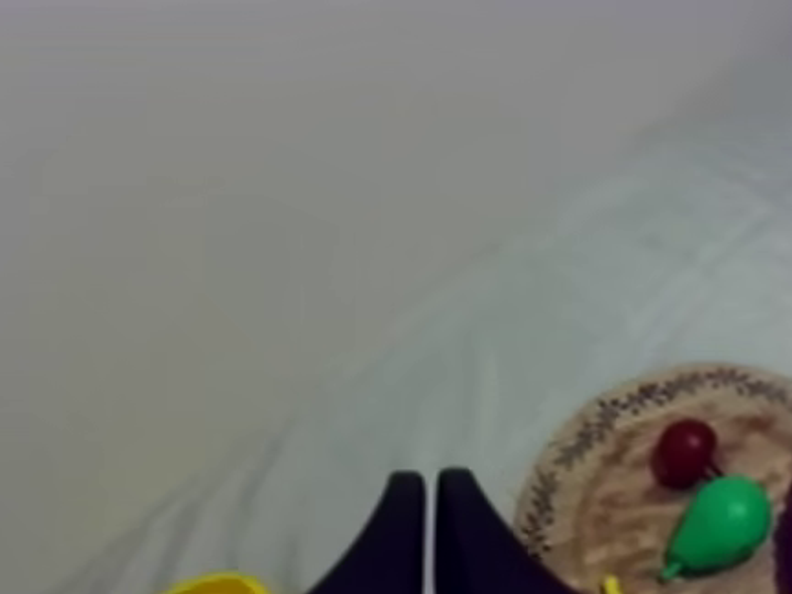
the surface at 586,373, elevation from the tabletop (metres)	0.000
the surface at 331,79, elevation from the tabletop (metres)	0.280
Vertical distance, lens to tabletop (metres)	0.557
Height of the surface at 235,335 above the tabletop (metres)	0.119
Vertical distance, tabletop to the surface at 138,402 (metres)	0.125
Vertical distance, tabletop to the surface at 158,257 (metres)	0.234
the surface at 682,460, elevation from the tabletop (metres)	0.039
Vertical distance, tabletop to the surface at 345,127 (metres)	0.232
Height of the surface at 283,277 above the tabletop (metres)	0.138
